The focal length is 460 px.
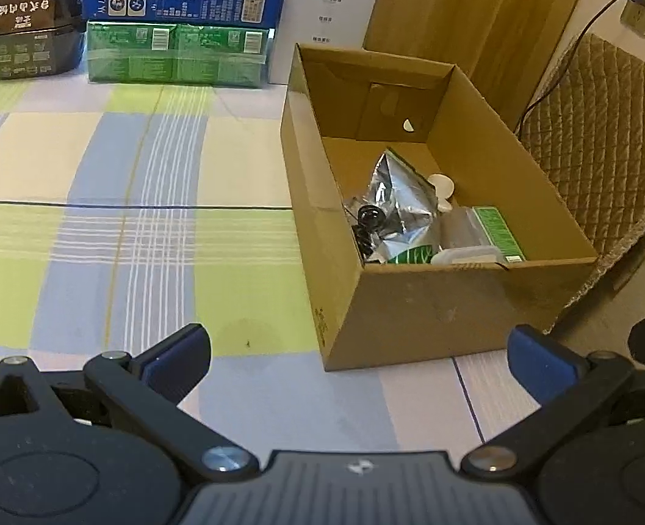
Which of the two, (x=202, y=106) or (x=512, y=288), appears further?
(x=202, y=106)

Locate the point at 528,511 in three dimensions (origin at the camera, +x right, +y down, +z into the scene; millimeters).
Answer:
(26, 34, 49)

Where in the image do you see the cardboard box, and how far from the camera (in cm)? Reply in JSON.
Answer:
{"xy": [447, 309], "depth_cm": 32.2}

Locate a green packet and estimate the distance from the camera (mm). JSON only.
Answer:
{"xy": [498, 230], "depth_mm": 435}

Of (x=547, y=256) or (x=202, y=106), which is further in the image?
(x=202, y=106)

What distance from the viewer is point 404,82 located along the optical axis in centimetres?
52.9

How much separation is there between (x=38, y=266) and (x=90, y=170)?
14.0 cm

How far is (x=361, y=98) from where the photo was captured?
54.0 cm

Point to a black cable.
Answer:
[365, 225]

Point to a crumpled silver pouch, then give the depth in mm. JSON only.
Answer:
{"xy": [398, 201], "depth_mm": 416}

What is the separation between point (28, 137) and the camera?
470 millimetres

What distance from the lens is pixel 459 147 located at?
532 mm

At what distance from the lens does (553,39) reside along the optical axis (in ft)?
2.825

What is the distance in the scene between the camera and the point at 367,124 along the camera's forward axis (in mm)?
573

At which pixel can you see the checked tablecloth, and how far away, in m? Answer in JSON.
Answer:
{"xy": [64, 219], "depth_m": 0.410}

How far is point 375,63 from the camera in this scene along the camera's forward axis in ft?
1.654

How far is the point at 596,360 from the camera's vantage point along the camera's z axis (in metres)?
0.088

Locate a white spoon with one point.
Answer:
(442, 189)

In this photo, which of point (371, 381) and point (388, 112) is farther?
point (388, 112)

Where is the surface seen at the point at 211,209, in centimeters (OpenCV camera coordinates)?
(-11.6, -5.4, 46.2)

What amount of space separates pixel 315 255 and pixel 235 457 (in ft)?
1.043

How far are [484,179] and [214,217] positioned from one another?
0.975 ft

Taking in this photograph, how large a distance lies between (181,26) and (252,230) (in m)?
0.316
